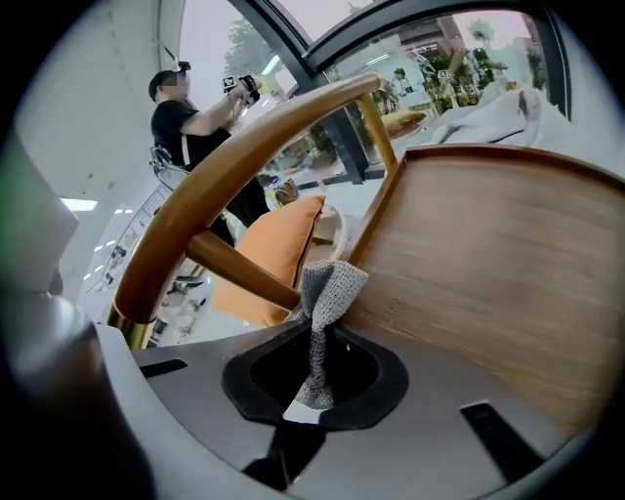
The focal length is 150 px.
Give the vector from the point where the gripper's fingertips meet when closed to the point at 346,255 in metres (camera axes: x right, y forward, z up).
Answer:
(0.033, 0.030, 0.047)

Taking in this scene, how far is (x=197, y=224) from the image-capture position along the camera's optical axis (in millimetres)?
63

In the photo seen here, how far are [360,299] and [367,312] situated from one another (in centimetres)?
1.3

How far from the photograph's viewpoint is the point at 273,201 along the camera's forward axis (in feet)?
3.610

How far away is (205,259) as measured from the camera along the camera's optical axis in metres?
0.070

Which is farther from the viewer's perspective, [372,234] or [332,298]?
[372,234]

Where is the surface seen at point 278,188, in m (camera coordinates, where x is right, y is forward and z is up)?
(-0.298, 1.035, 0.448)

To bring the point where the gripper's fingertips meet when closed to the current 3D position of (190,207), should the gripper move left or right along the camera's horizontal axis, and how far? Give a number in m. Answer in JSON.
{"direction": "left", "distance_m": 0.056}

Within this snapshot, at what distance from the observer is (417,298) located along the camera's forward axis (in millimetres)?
93

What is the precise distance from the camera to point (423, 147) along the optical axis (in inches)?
6.38

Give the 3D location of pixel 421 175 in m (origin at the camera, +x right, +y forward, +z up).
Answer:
(0.131, 0.155, 0.094)

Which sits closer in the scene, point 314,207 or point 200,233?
point 200,233

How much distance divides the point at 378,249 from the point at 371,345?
90 millimetres

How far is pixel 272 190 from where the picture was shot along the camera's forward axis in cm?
106.0

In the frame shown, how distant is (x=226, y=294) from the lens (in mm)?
441

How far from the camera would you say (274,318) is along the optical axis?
333 millimetres

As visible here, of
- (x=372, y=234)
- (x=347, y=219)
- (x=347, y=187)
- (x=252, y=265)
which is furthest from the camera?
(x=347, y=187)

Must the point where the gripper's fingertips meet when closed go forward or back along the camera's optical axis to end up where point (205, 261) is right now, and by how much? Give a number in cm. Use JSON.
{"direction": "back", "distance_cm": 3.6}

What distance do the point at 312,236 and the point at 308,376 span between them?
42.8 cm

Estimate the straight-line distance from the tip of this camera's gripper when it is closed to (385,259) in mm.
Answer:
82

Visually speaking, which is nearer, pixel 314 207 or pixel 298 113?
pixel 298 113

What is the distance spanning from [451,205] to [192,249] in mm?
206

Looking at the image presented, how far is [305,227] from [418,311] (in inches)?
16.97

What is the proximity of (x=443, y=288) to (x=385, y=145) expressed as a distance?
0.627ft

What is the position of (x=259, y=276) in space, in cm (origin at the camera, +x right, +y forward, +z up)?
(-4.0, 9.5, -1.9)

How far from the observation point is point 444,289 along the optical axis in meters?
0.084

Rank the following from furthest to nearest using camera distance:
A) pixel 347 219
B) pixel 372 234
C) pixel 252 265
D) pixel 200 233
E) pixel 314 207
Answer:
pixel 347 219, pixel 314 207, pixel 372 234, pixel 252 265, pixel 200 233
